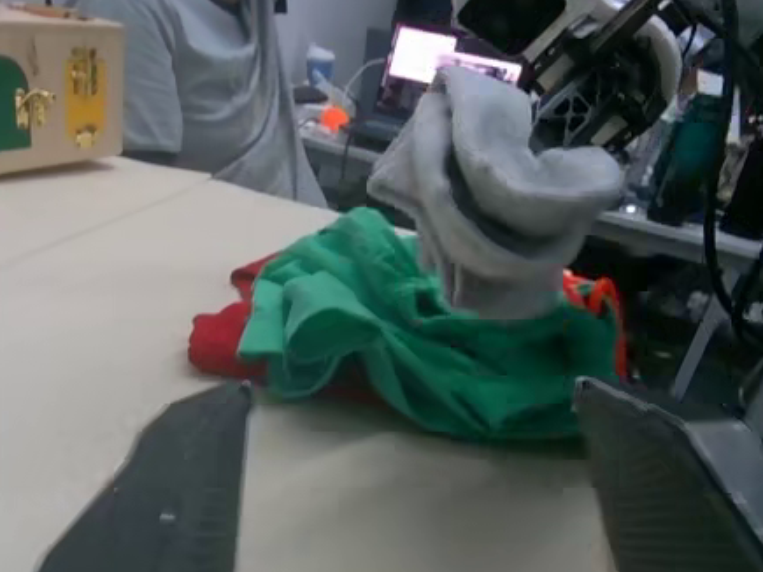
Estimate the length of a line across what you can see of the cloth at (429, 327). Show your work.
True span ~ 19.9 cm
Opposite edges: (252, 286), (615, 370)
Apparent span = sqrt((615 - 252)**2 + (370 - 286)**2) = 373 px
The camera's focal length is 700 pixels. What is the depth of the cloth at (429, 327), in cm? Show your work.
Depth = focal length * true span / apparent span = 700 * 19.9 / 373 = 37.3 cm
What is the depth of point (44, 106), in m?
0.596
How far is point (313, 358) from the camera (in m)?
0.344
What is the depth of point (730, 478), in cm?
6.6
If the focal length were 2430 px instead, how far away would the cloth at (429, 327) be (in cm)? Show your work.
Depth = focal length * true span / apparent span = 2430 * 19.9 / 373 = 129.6 cm
